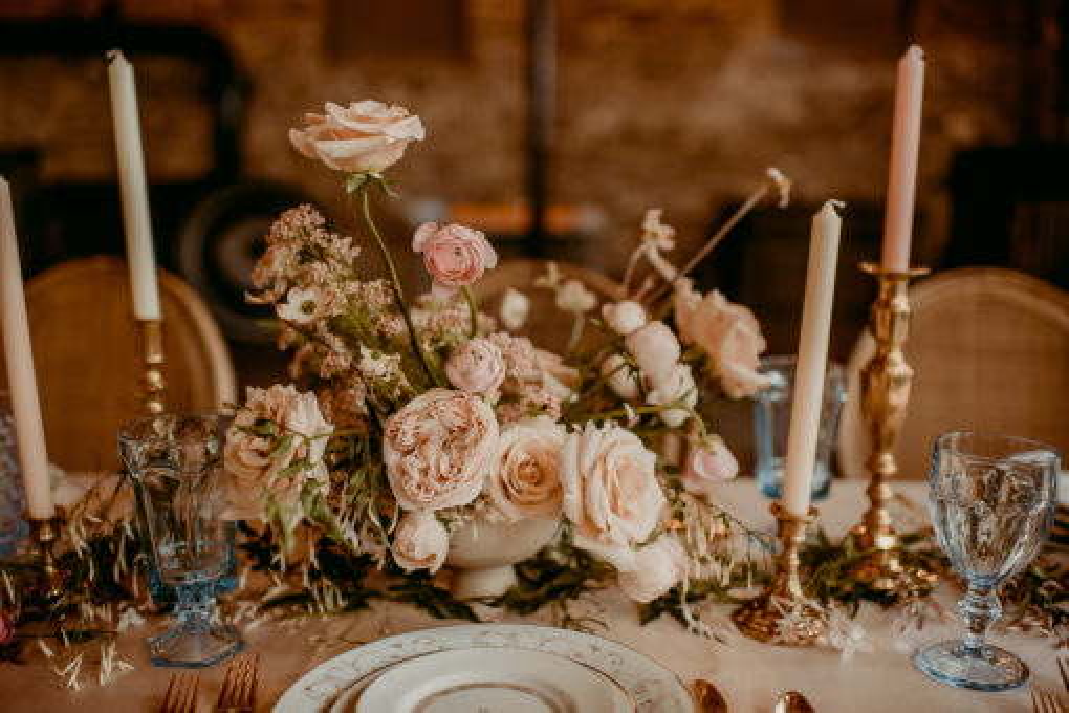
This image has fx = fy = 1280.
Input: So how far away from us is the flower stem at [395, 282] in this picture? Reply in plain English.
Output: Relative to the camera, the flower stem at [395, 282] sits at a depth of 34.1 inches.
Input: Before I do anything, I need to know how wide the flower stem at [395, 282] is. Reply in plain English.
Output: Edge to edge, the flower stem at [395, 282] spans 0.2 inches.
Input: In this picture, how far from the camera is the glass water goblet at [988, 542]? Reply in plain English.
Output: Looking through the camera, the glass water goblet at [988, 542] is about 34.1 inches away.
Input: Does a 4 inches opening suffice to grasp the glass water goblet at [988, 542] across its width? Answer yes or no.
Output: yes
